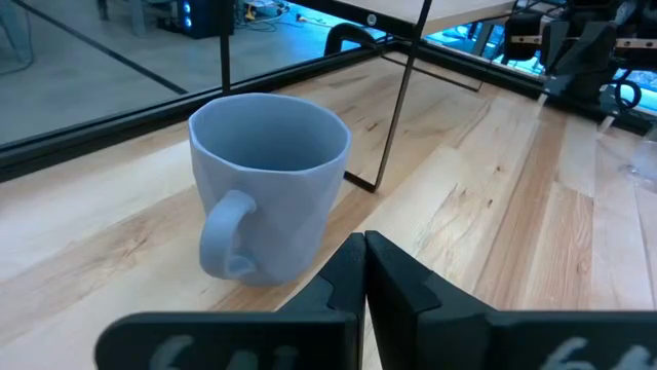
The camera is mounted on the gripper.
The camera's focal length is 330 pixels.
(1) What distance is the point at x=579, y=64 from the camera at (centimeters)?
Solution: 41.1 centimeters from the camera.
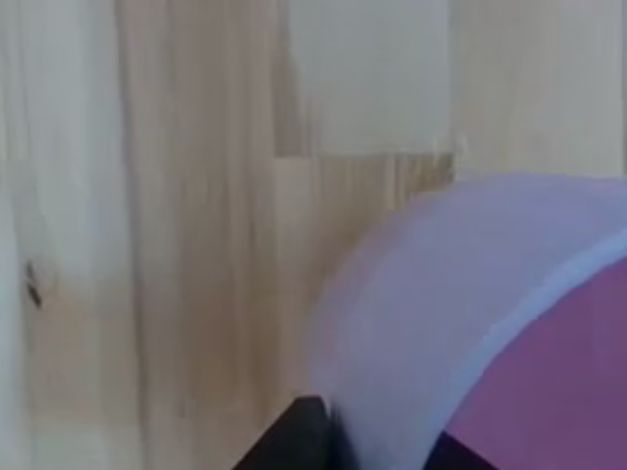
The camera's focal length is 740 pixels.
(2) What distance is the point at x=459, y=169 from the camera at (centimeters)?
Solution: 18.5 centimeters from the camera.
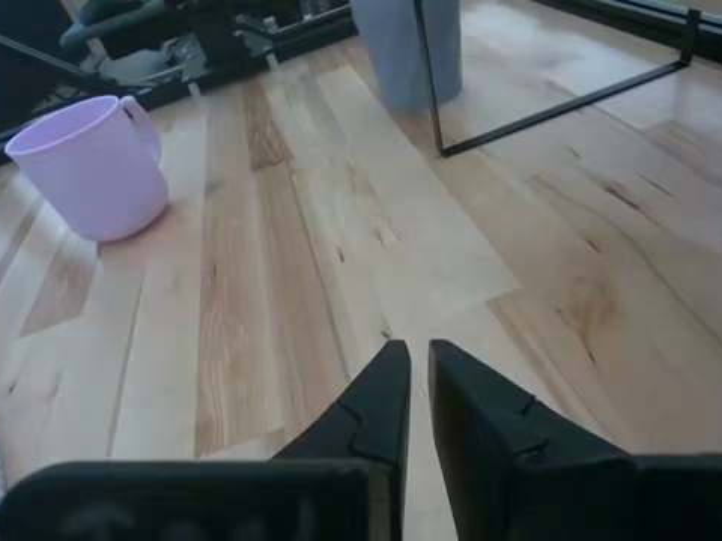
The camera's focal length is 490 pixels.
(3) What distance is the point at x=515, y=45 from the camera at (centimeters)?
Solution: 47.5 centimeters from the camera.
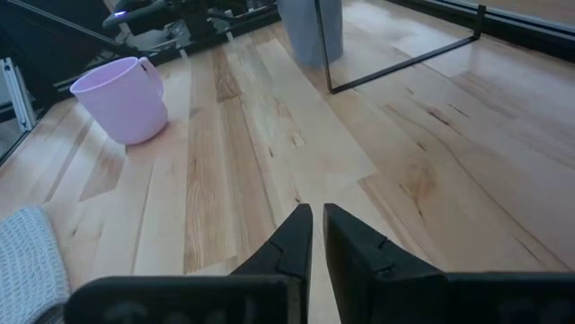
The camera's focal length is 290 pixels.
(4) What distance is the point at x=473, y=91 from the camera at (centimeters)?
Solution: 29.2 centimeters from the camera.
